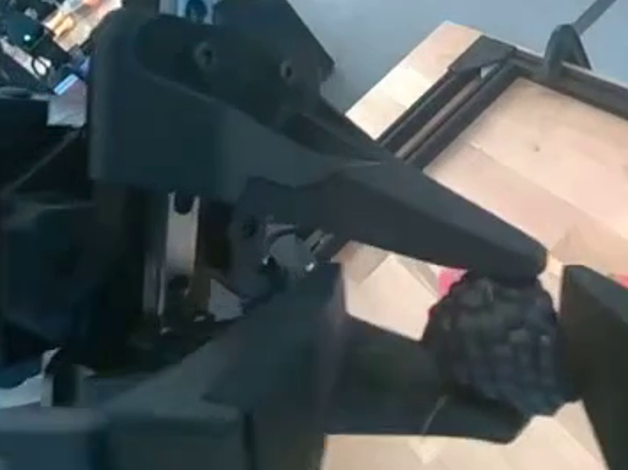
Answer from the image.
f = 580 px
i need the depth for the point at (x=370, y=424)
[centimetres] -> That's 11.2 centimetres.
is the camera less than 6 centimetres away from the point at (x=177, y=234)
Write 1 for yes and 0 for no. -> 0
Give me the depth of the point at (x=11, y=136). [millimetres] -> Approximately 131 millimetres.
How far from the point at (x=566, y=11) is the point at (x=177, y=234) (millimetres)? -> The distance is about 2358 millimetres.
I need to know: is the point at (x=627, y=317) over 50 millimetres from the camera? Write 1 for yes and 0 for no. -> 1
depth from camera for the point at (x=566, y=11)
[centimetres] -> Somewhere near 207.1 centimetres.
